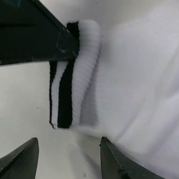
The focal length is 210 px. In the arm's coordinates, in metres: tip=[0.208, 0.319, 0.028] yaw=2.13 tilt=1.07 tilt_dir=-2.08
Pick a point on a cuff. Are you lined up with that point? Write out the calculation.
Cuff: pixel (72, 83)
Spot straight below the gripper: (86, 142)
Gap right in the picture ≈ 0.003 m
Gap up in the picture ≈ 0.044 m
Picture right, in the arm's axes = (cos(yaw), sin(yaw)) = (cos(2.13), sin(2.13)) = (-0.531, 0.848)
Picture up, in the arm's axes = (-sin(yaw), cos(yaw)) = (-0.848, -0.531)
Move = gap right * picture right + gap up * picture up = 0.003 * (-0.531, 0.848) + 0.044 * (-0.848, -0.531) = (-0.039, -0.021) m
Target = tip + move = (0.208, 0.319) + (-0.039, -0.021) = (0.169, 0.298) m
Length of the move = sqrt((-0.039)^2 + (-0.021)^2) = 0.044 m
Lined up (within 0.02 m)? 0.044 >= 0.02, so no
